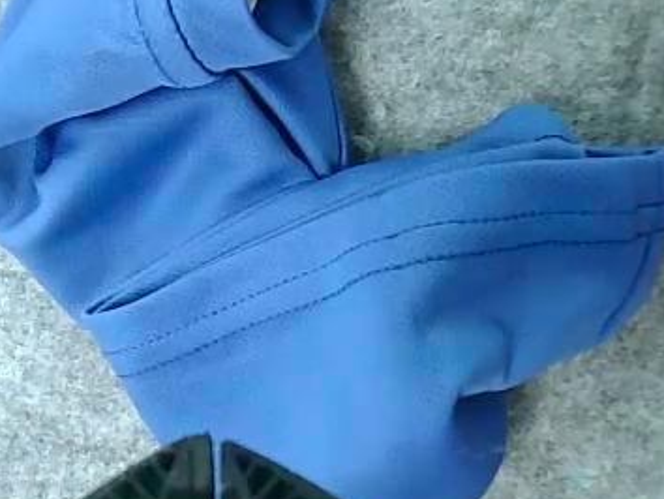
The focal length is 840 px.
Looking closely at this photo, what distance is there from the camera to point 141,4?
178 mm

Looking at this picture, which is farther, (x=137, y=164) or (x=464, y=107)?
(x=464, y=107)

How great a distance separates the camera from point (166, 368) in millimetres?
204

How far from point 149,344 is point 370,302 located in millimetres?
58

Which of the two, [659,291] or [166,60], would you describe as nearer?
[166,60]

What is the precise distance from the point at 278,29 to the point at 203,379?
0.09m

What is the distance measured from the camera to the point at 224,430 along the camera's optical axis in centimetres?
20.7

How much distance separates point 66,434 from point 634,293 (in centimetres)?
16.5

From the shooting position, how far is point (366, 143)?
230mm

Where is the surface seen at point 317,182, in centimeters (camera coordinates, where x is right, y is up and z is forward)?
(-0.3, 1.6, 20.2)

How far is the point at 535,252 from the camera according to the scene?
0.18 metres

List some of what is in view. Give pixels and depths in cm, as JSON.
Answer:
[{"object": "blue shirt", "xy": [317, 316], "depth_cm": 19.2}]

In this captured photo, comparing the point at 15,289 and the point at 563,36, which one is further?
the point at 15,289

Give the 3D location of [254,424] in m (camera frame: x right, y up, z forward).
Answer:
(-0.019, -0.043, 0.205)

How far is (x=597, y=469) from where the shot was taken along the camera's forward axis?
22.2cm

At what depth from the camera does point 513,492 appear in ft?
0.74

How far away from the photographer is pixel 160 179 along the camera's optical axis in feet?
0.68

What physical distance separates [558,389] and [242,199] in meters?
0.10
